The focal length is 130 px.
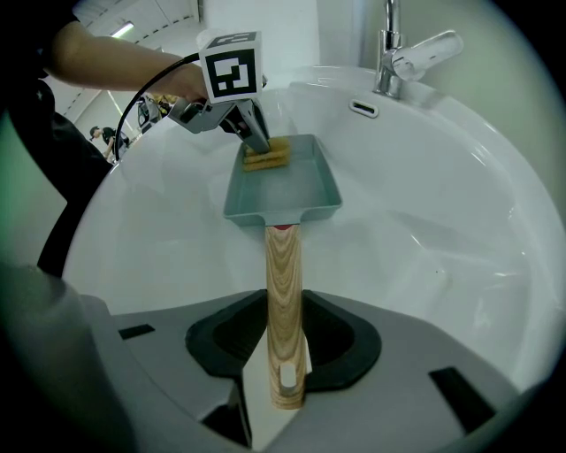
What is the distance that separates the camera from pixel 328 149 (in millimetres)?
243

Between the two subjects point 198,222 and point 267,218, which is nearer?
point 267,218

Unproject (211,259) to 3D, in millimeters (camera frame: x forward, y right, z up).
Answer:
(180, -106, -50)

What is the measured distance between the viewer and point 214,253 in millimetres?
184

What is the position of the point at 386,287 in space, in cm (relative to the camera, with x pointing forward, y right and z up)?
(12.6, 12.1, -7.3)

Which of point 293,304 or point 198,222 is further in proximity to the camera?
point 198,222

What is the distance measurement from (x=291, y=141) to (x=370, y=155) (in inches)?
6.44

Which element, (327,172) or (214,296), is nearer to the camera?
(214,296)

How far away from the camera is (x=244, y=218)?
171 mm

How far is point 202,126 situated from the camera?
15.4cm

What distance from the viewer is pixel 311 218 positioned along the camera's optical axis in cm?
18.4

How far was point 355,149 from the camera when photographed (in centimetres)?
19.1

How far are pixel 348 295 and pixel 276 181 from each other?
21.3 cm

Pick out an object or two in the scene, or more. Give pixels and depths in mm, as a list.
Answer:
- rectangular grey-green pan (281, 191): 226 mm

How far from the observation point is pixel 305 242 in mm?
176

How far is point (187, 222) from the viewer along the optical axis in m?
0.218

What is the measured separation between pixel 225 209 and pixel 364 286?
0.202m

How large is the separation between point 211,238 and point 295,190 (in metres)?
0.159
